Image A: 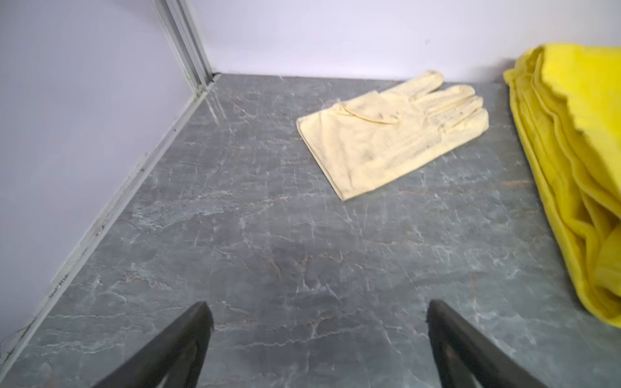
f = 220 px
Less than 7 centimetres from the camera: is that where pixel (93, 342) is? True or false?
False
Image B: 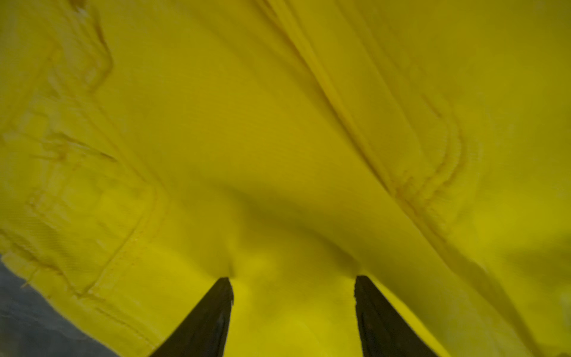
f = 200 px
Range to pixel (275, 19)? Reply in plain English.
Pixel (275, 19) appears at a camera distance of 7.2 centimetres.
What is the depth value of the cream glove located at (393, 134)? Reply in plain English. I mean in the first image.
The cream glove located at (393, 134) lies at roughly 27.4 centimetres from the camera.
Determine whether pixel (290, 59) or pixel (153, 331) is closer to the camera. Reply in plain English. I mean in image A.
Comparing pixel (290, 59) and pixel (153, 331), the smaller distance from the camera belongs to pixel (153, 331).
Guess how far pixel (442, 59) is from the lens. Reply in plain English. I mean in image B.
Along the camera's viewing axis, pixel (442, 59) is 7.7 centimetres out.
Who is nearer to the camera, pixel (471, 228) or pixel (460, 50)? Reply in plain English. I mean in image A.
Of the two, pixel (471, 228) and pixel (460, 50), the one nearest the camera is pixel (471, 228).
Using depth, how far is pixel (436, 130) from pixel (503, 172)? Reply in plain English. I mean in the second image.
Pixel (436, 130) and pixel (503, 172) sit about 3.5 centimetres from each other.
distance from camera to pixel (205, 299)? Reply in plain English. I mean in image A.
The z-distance from the camera to pixel (205, 299) is 18.1 centimetres.
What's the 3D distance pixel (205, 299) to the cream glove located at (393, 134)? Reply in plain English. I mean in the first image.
The distance of pixel (205, 299) from the cream glove located at (393, 134) is about 26.0 centimetres.
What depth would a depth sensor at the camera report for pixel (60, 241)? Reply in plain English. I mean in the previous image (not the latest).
Along the camera's viewing axis, pixel (60, 241) is 23.8 centimetres out.
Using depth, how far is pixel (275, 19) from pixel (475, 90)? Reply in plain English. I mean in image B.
The real-world distance between pixel (275, 19) and pixel (475, 90) is approximately 8.2 centimetres.
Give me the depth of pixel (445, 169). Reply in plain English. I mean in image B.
The distance between the lens and pixel (445, 169) is 8.4 centimetres.
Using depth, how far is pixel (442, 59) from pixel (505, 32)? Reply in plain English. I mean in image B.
The distance from pixel (442, 59) to pixel (505, 32) is 2.3 centimetres.
